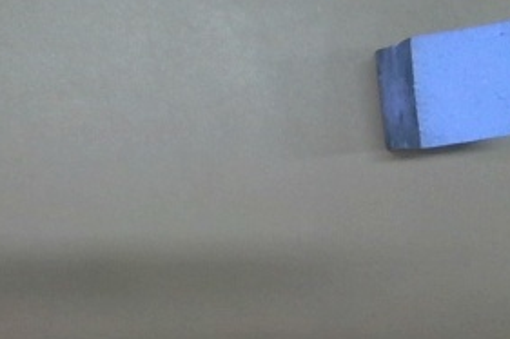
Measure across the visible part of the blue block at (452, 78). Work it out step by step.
Real size ≈ 5.8 cm
Opposite edges: (445, 31), (463, 142)
Size in the image = √((463 - 445)² + (142 - 31)²) = 112 px
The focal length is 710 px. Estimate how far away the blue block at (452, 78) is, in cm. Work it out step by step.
Distance = focal length × real size / size in the image = 710 × 5.8 / 112 = 36.8 cm
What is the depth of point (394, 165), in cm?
43.4
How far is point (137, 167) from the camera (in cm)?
43.4
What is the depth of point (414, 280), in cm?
44.6
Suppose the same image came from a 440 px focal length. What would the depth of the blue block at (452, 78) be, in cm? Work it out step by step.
Distance = focal length × real size / size in the image = 440 × 5.8 / 112 = 22.8 cm
